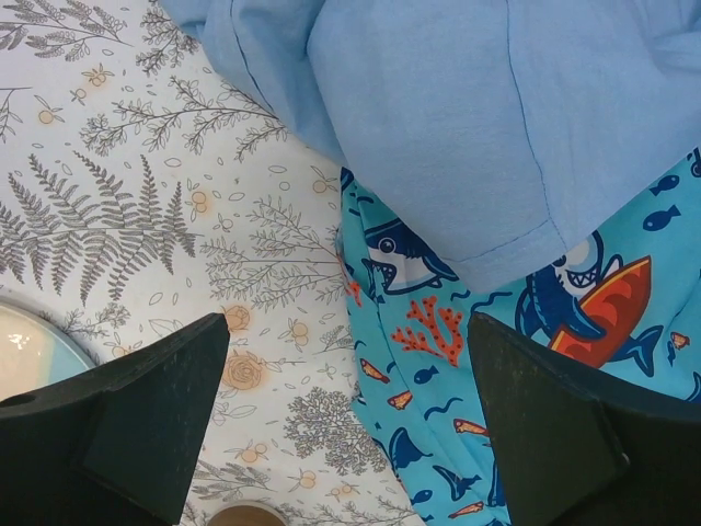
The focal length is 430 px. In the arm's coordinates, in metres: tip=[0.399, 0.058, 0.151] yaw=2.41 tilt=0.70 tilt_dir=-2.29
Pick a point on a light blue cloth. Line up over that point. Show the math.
Light blue cloth: at (505, 123)
Where the gripper would land: (351, 266)
Error right in the image ≈ 0.065 m
Error up in the image ≈ 0.073 m
Image right, in the arm's axes = (cos(yaw), sin(yaw)) = (cos(2.41), sin(2.41)) = (-0.744, 0.668)
Image up, in the arm's axes = (-sin(yaw), cos(yaw)) = (-0.668, -0.744)
Move = error right · image right + error up · image up = 0.065 · (-0.744, 0.668) + 0.073 · (-0.668, -0.744) = (-0.097, -0.011) m
Goal = tip + move = (0.399, 0.058) + (-0.097, -0.011) = (0.302, 0.047) m
Distance to move = √((-0.097)² + (-0.011)²) = 0.098 m
Lined up to begin with (within 0.02 m)? 0.098 ≥ 0.02, so no
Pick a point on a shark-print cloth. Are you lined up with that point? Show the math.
Shark-print cloth: at (619, 300)
Where the gripper would land: (351, 266)
Error right in the image ≈ 0.138 m
Error up in the image ≈ -0.010 m
Image right, in the arm's axes = (cos(yaw), sin(yaw)) = (cos(2.41), sin(2.41)) = (-0.744, 0.668)
Image up, in the arm's axes = (-sin(yaw), cos(yaw)) = (-0.668, -0.744)
Move = error right · image right + error up · image up = 0.138 · (-0.744, 0.668) + (-0.010) · (-0.668, -0.744) = (-0.096, 0.100) m
Goal = tip + move = (0.399, 0.058) + (-0.096, 0.100) = (0.303, 0.158) m
Distance to move = √((-0.096)² + 0.100²) = 0.139 m
Lined up (within 0.02 m)? 0.139 ≥ 0.02, so no
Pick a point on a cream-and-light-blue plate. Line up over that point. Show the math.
Cream-and-light-blue plate: at (39, 356)
Where the gripper would land: (351, 266)
Error right in the image ≈ -0.220 m
Error up in the image ≈ -0.069 m
Image right, in the arm's axes = (cos(yaw), sin(yaw)) = (cos(2.41), sin(2.41)) = (-0.744, 0.668)
Image up, in the arm's axes = (-sin(yaw), cos(yaw)) = (-0.668, -0.744)
Move = error right · image right + error up · image up = -0.220 · (-0.744, 0.668) + (-0.069) · (-0.668, -0.744) = (0.210, -0.096) m
Goal = tip + move = (0.399, 0.058) + (0.210, -0.096) = (0.609, -0.038) m
Distance to move = √(0.210² + (-0.096)²) = 0.231 m
Lined up to begin with (within 0.02 m)? 0.231 ≥ 0.02, so no
